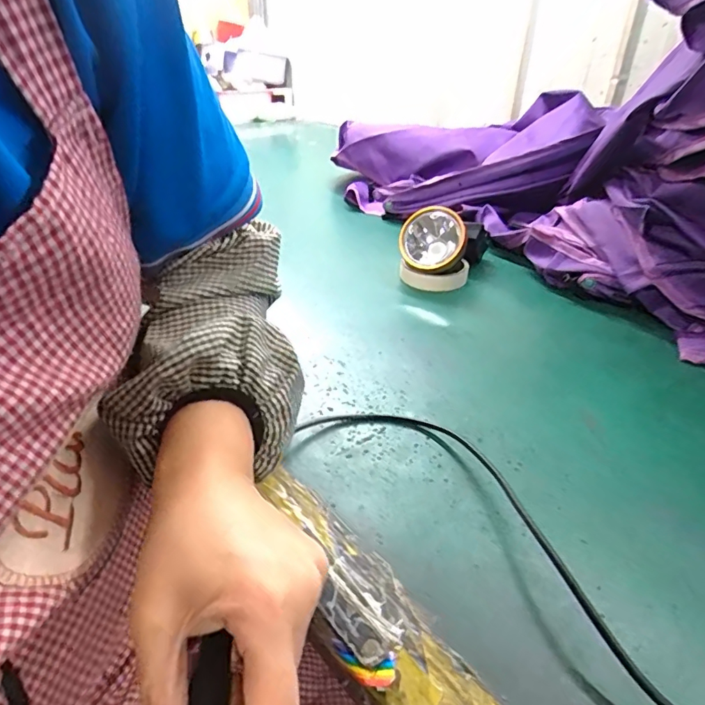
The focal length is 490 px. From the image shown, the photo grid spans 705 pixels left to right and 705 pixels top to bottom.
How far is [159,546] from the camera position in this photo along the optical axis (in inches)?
7.98

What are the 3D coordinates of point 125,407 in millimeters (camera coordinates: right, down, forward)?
(-112, 27, 240)

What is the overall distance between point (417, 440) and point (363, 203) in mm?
599

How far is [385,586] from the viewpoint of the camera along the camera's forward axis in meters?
0.284

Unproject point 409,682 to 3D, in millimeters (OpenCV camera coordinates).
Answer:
(28, 160, 241)

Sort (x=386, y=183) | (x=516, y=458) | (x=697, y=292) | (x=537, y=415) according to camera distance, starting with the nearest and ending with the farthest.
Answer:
1. (x=516, y=458)
2. (x=537, y=415)
3. (x=697, y=292)
4. (x=386, y=183)

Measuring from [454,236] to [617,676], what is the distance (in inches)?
18.33

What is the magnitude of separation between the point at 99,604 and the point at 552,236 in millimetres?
621

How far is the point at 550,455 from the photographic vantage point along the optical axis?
37.8cm

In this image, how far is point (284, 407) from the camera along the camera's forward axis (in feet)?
0.951

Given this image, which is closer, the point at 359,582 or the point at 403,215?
the point at 359,582

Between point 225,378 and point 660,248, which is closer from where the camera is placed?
point 225,378

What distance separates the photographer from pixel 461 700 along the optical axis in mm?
236

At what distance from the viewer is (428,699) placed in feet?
0.773

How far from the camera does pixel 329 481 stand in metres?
0.351

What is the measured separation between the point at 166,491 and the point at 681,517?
0.327m

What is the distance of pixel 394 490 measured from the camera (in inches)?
13.68

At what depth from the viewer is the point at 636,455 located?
0.374 m

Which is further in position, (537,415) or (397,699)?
(537,415)

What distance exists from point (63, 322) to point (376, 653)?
215mm

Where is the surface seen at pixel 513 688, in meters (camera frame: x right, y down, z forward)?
(0.078, 0.163, 0.241)

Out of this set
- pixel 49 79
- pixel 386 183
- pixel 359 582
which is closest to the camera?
pixel 49 79

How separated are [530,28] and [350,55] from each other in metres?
0.791
